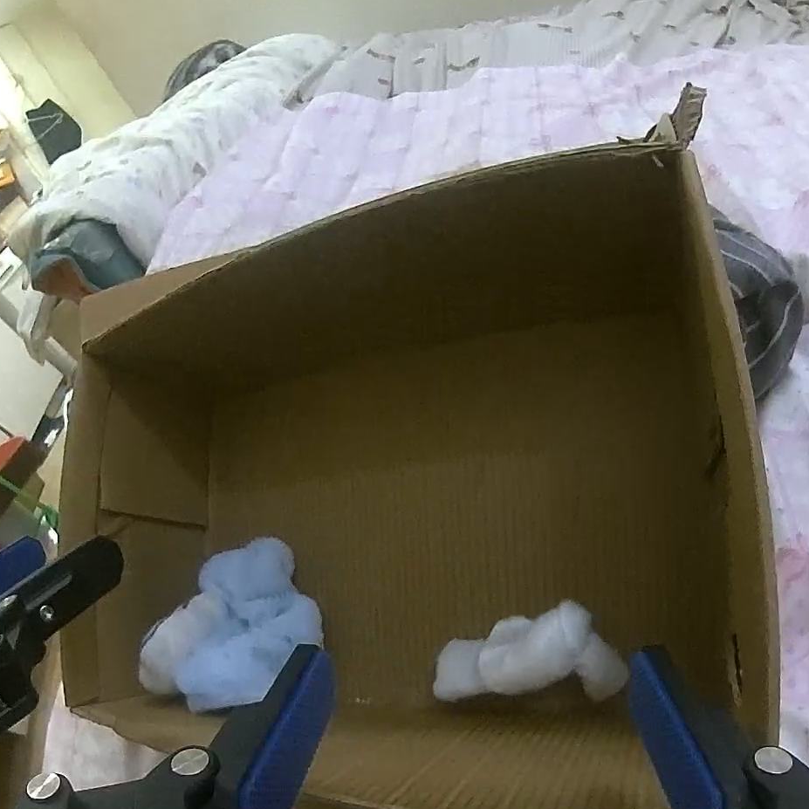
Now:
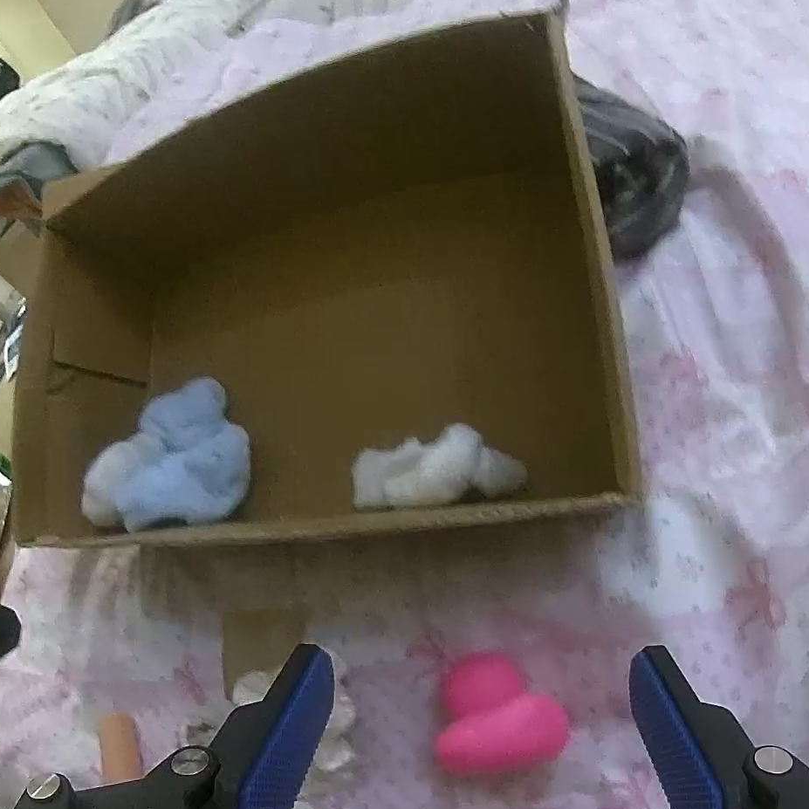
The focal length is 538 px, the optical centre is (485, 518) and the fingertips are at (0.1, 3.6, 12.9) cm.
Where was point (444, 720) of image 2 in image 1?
out of view
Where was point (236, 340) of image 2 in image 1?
[305, 492]
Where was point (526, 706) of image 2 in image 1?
out of view
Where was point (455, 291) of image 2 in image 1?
[557, 454]
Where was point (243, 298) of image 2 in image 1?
[312, 444]
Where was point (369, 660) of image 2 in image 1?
out of view
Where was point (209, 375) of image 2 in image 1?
[275, 535]
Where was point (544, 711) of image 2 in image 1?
out of view
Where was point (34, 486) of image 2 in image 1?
[85, 647]
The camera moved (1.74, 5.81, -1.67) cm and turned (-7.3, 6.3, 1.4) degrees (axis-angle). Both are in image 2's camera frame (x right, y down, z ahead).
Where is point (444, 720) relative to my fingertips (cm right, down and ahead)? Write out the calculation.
In image 1: out of view, so can't triangulate
Depth by eye ≈ 19.2 cm
Right of the camera ≈ -1.6 cm
Down from the camera ≈ 7.6 cm
Offset = (right, down, depth) − fingertips = (-1.6, 7.6, 19.2) − (0.1, 3.6, 12.9) = (-1.7, 4.0, 6.3) cm
If I closed now, would that point be between the fingertips? no
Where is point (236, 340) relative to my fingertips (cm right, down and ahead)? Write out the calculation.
In image 1: (305, 492)
Lens distortion: too large to triangulate
Depth by eye ≈ 26.8 cm
Right of the camera ≈ -14.1 cm
Down from the camera ≈ -10.0 cm
Offset = (right, down, depth) − fingertips = (-14.1, -10.0, 26.8) − (0.1, 3.6, 12.9) = (-14.2, -13.6, 13.9) cm
If I closed now, would that point be between the fingertips? no
